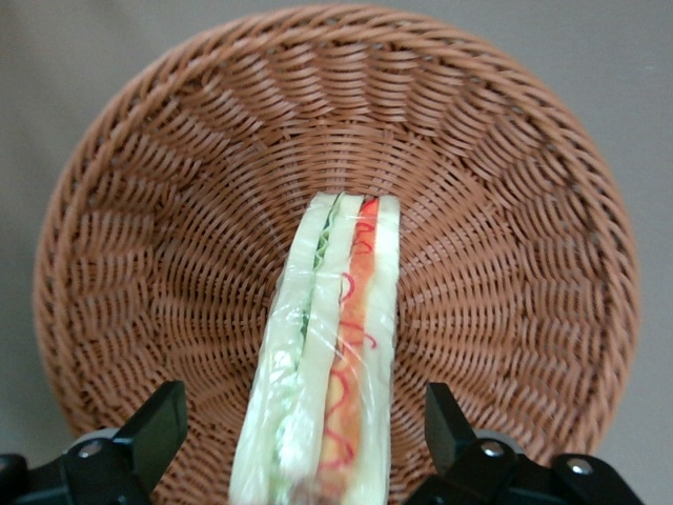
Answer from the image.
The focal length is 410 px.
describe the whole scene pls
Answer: A round, brown woven basket sits on a plain grey surface, seen from above. A long white-bread sandwich in clear wrap, with an orange-red filling and a bit of green, is in front of or over it. Two black gripper fingers show at the bottom corners.
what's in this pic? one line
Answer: A clear-wrapped sandwich between black gripper fingers, with a round woven basket behind it.
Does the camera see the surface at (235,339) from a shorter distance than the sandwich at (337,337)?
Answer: no
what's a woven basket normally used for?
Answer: holding or carrying things
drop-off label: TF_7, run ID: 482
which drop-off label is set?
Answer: TF_7
